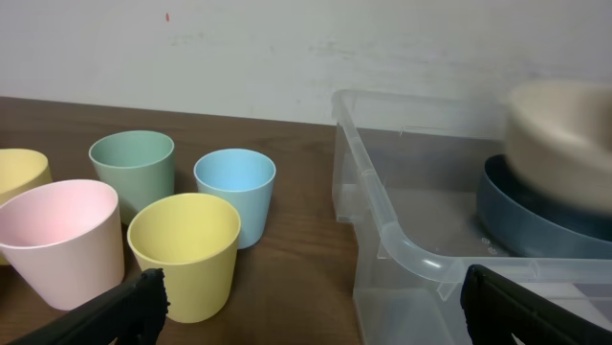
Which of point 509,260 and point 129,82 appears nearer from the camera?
point 509,260

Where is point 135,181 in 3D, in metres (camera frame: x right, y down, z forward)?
(-0.162, 0.008, 0.289)

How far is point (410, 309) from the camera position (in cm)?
19.6

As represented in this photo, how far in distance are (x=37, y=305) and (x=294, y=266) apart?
21.7 cm

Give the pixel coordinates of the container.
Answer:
[402,243]

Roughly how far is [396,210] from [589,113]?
0.228 meters

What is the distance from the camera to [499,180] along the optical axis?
0.365 metres

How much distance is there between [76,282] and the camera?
0.742 feet

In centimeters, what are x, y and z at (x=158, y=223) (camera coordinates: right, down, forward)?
(-12.1, 4.1, 25.0)

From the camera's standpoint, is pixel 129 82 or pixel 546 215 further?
pixel 129 82

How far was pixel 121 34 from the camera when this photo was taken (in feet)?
1.735

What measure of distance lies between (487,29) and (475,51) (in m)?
0.037

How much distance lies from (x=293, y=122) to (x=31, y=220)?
17.37 inches

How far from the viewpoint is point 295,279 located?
11.87 inches

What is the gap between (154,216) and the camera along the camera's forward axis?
246mm

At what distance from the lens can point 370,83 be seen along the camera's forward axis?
1.885 ft

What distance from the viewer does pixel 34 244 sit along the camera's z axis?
0.247 metres

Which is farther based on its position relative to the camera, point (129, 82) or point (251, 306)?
point (129, 82)
